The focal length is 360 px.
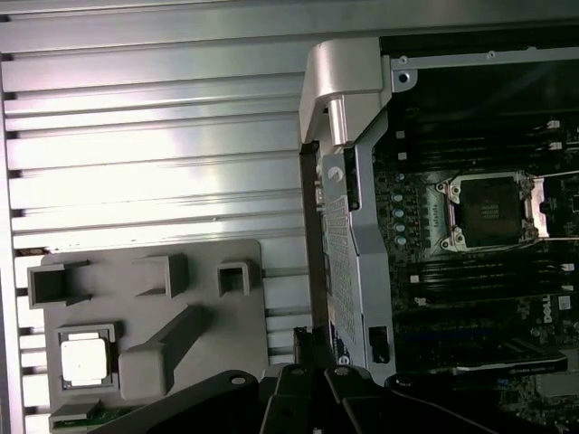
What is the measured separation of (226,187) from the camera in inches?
14.21

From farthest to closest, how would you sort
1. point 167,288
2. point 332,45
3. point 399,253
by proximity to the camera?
point 399,253
point 167,288
point 332,45

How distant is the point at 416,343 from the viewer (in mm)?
327

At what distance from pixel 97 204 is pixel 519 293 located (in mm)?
427

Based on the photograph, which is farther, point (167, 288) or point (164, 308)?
point (164, 308)

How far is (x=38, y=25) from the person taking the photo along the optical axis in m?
0.361

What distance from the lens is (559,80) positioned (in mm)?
250

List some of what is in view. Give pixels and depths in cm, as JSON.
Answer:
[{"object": "grey fixture plate", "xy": [209, 299], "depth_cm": 35.5}, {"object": "cpu", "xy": [84, 359], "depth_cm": 33.7}]

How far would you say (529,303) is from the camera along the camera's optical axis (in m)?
0.347

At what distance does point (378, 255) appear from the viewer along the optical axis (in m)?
0.193

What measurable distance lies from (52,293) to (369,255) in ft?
1.003

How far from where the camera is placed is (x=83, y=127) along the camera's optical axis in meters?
0.361

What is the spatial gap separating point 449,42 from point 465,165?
0.177 meters

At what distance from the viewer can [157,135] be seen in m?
0.361

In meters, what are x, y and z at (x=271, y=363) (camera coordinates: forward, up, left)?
(0.359, -0.141, 0.016)

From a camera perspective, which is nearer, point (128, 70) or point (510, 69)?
point (510, 69)

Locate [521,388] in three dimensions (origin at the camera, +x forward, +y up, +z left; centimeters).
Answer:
(34.7, -16.1, -22.9)
